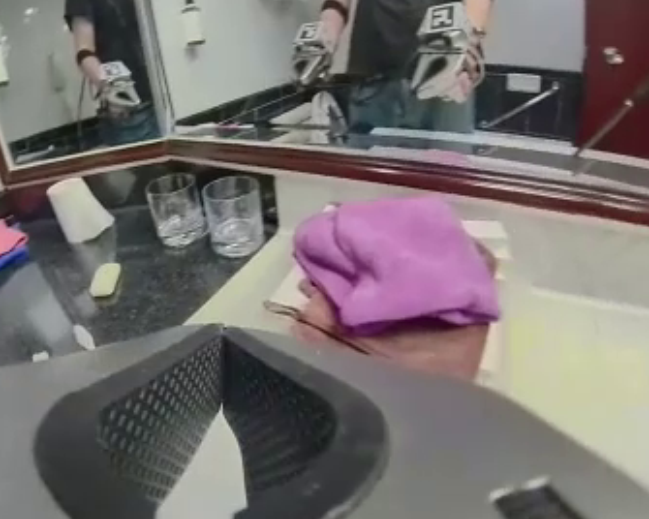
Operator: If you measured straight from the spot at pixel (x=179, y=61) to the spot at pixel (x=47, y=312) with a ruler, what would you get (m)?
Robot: 0.804 metres
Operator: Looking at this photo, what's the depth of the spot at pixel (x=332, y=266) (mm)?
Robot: 272 millimetres
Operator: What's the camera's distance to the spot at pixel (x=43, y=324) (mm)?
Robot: 262 millimetres
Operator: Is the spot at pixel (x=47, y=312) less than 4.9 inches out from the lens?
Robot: no
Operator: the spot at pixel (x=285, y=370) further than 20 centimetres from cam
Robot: no
